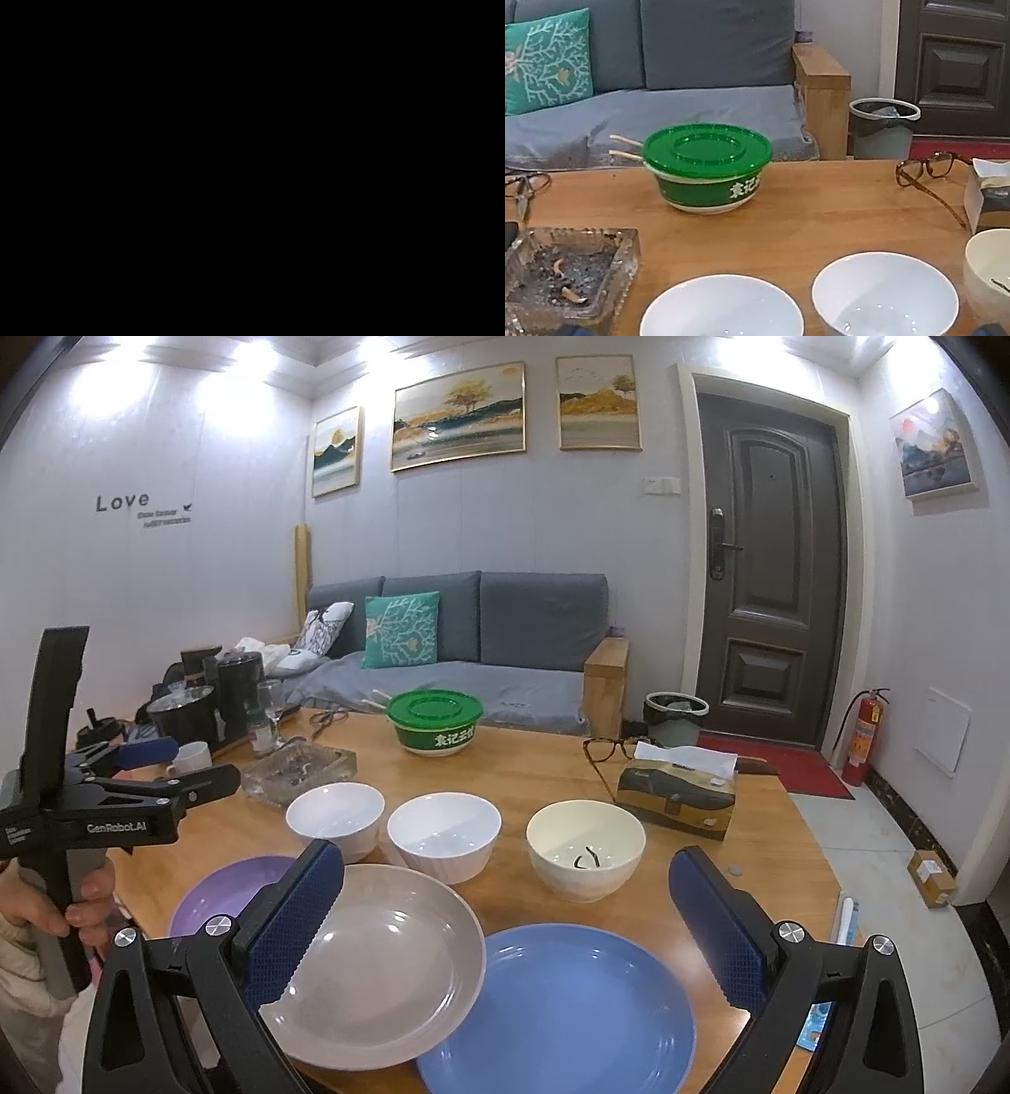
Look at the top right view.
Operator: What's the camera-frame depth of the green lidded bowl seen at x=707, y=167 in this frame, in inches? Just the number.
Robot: 21.4
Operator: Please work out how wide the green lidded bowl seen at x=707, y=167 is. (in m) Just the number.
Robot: 0.147
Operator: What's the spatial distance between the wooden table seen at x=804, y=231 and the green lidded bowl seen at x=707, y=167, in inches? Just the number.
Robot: 5.7
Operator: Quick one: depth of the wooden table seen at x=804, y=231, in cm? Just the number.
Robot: 54.3
